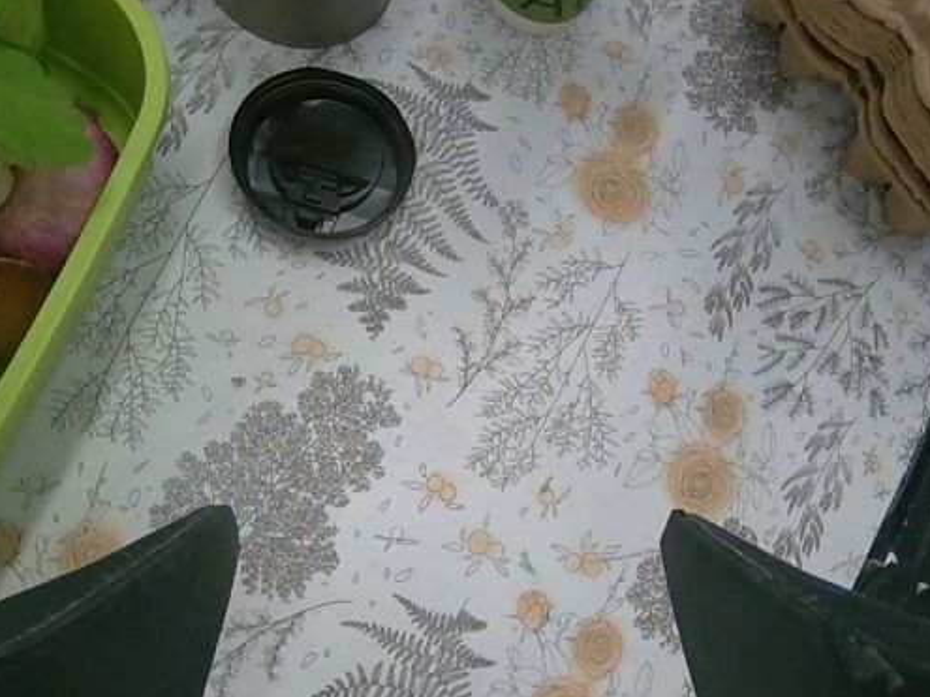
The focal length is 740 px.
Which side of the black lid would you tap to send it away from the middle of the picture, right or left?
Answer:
Right
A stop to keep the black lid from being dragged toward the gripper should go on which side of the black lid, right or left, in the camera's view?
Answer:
Right
